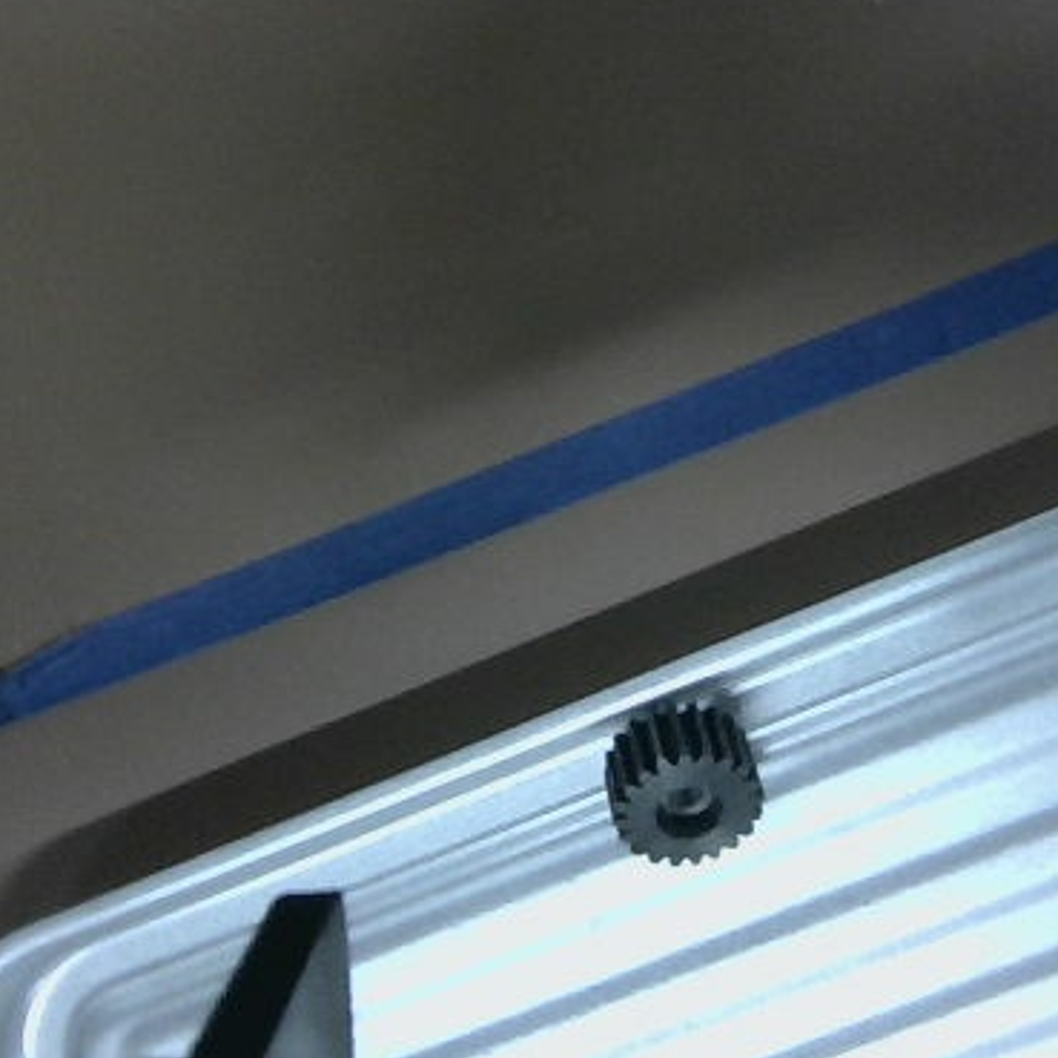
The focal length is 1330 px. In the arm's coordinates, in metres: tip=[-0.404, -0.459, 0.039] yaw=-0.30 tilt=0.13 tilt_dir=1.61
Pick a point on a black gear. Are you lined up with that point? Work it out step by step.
Black gear: pixel (683, 787)
Spot straight below the gripper: (730, 853)
Error right in the picture ~ -0.006 m
Error up in the picture ~ 0.010 m
Picture right, in the arm's axes = (cos(yaw), sin(yaw)) = (cos(-0.30), sin(-0.30)) = (0.955, -0.296)
Picture up, in the arm's axes = (-sin(yaw), cos(yaw)) = (0.296, 0.955)
Move = error right * picture right + error up * picture up = -0.006 * (0.955, -0.296) + 0.010 * (0.296, 0.955) = (-0.003, 0.011) m
Goal = tip + move = (-0.404, -0.459) + (-0.003, 0.011) = (-0.407, -0.448) m
Distance to move = sqrt((-0.003)**2 + 0.011**2) = 0.011 m
Lined up (within 0.02 m)? 0.011 < 0.02, so yes
